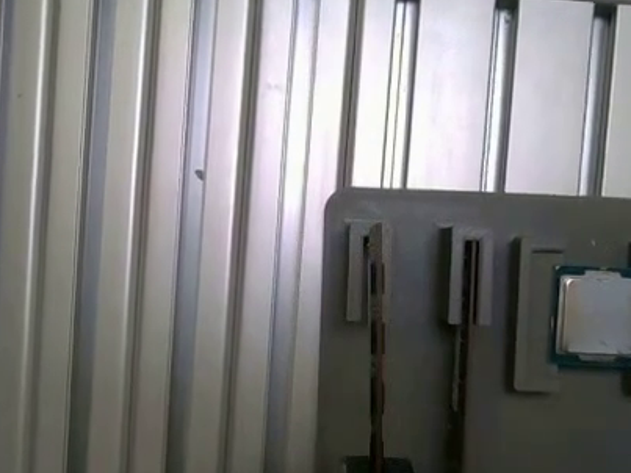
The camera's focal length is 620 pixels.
<question>Compute the depth of the grey holder at [481, 295] in camera coordinates.</question>
<answer>218 mm</answer>
<question>Compute the depth of the worktop at [63, 295] in camera coordinates.</question>
<answer>247 mm</answer>
<question>Compute the depth of the spot at [304, 357] in camera coordinates.</question>
<answer>243 mm</answer>
<question>Compute the depth of the spot at [14, 66] in camera coordinates.</question>
<answer>252 mm</answer>
<question>Compute the depth of the spot at [440, 110] in camera coordinates.</question>
<answer>247 mm</answer>
